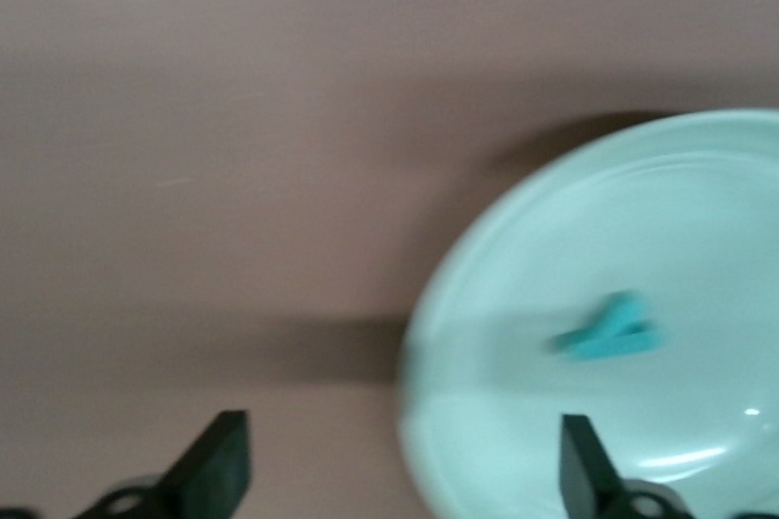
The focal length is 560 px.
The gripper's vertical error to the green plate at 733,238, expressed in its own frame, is 5.1 cm up.
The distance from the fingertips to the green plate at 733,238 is 13.1 cm.
